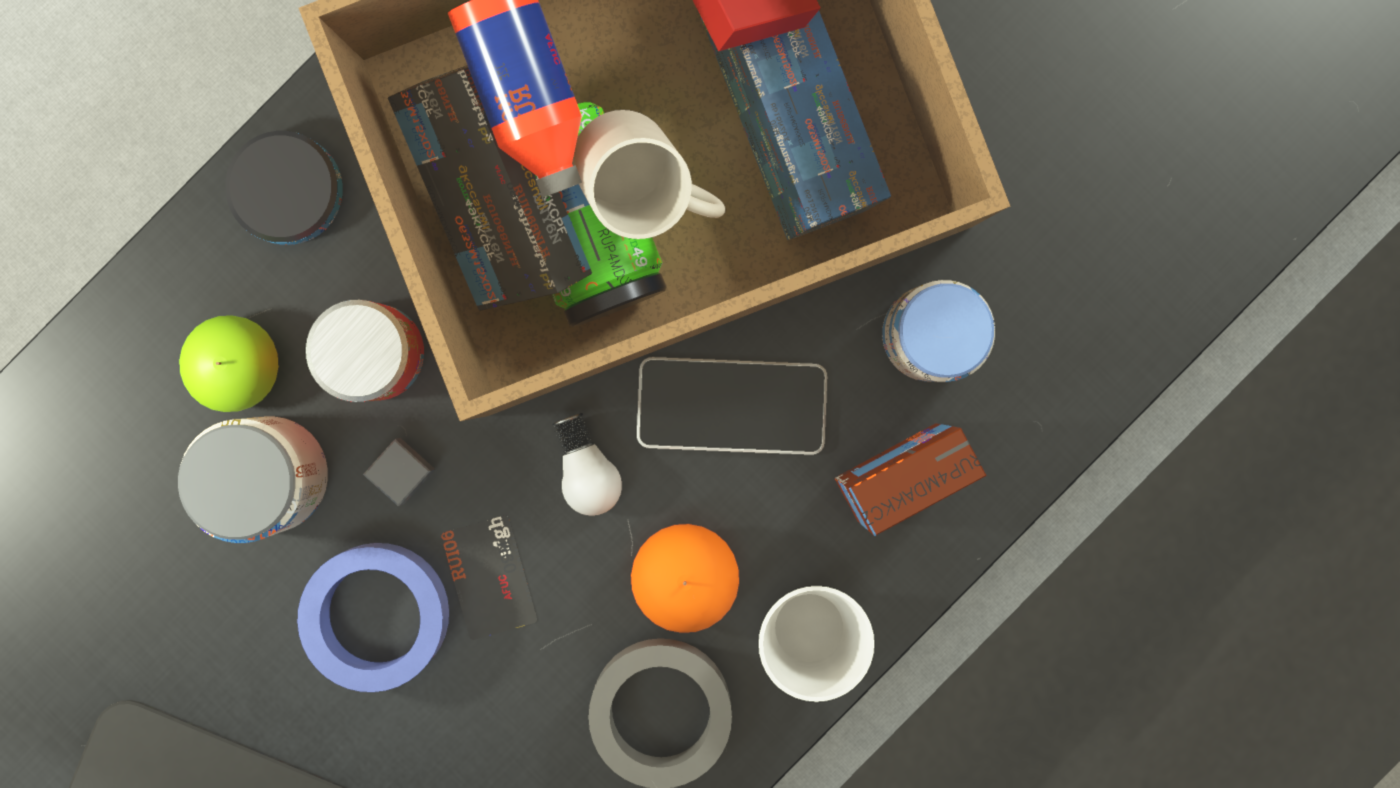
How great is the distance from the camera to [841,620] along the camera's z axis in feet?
5.93

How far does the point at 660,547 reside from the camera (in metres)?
1.75

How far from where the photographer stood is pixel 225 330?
1748 mm

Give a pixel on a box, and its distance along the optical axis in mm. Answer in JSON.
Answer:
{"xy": [910, 477], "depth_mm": 1636}

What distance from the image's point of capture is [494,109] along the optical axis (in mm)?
1634

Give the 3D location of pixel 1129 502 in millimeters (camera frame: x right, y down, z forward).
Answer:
(474, 120, 2591)

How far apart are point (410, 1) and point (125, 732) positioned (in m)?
0.60

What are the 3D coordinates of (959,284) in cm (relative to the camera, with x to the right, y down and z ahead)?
(18.8, -7.9, 169.8)

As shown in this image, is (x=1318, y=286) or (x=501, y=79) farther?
(x=1318, y=286)

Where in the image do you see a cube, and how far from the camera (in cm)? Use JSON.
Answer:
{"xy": [399, 471], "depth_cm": 177.3}

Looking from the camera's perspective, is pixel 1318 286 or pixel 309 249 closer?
pixel 309 249

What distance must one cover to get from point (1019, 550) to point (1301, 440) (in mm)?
525

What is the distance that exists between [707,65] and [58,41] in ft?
3.61

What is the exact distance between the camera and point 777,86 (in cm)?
172.3

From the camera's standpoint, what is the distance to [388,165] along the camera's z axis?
1673 mm

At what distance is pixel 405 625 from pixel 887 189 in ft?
1.63

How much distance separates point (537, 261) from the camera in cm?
169.6

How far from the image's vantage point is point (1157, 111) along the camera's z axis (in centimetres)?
180.8

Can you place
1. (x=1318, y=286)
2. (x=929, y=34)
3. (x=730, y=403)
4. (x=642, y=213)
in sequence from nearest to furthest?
(x=929, y=34) → (x=642, y=213) → (x=730, y=403) → (x=1318, y=286)
